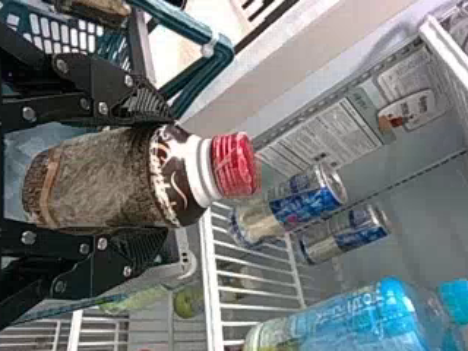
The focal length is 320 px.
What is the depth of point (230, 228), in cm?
37.1
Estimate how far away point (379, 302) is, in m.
0.243
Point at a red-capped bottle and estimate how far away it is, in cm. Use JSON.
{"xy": [127, 177], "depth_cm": 16.7}
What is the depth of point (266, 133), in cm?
40.0
